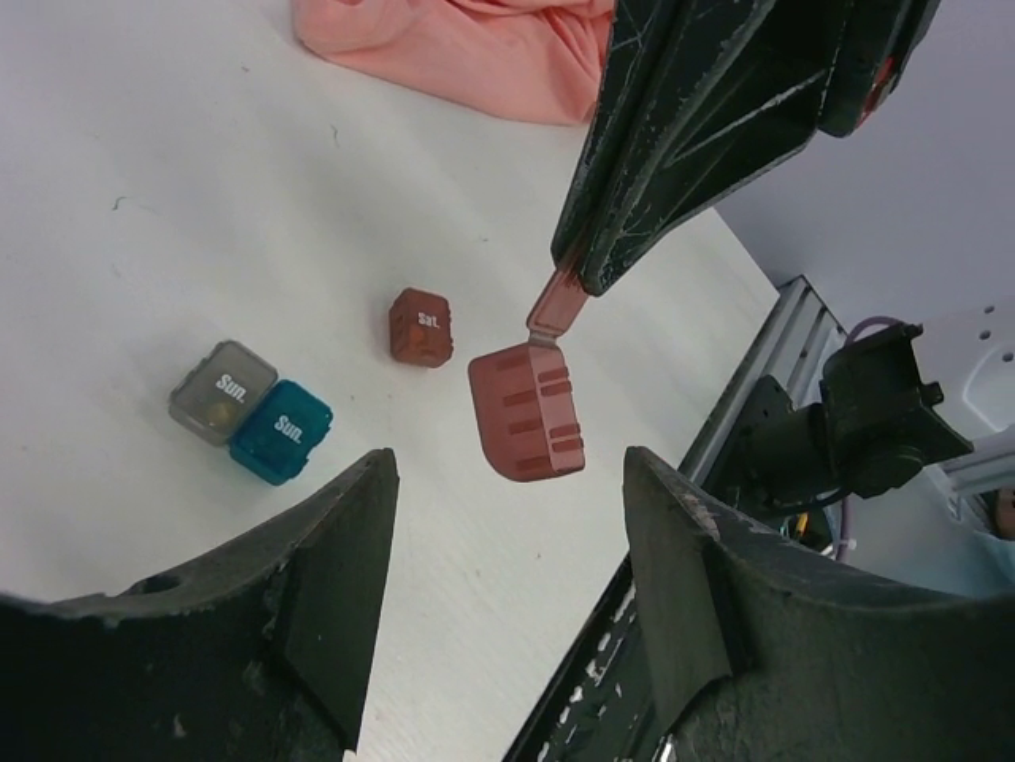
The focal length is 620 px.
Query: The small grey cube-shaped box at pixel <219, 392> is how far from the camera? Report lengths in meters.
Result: Depth: 0.248 meters.
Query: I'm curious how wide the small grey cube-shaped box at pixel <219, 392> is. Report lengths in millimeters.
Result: It's about 27 millimeters across.
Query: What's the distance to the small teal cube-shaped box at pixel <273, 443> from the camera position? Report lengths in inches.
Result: Looks like 9.9 inches.
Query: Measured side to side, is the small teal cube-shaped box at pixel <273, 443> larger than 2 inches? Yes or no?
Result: No.
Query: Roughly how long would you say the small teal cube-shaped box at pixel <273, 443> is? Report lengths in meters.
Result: I'd guess 0.039 meters.
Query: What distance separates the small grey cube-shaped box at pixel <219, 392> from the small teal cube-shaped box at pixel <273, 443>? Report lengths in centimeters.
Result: 2.9 centimeters or so.
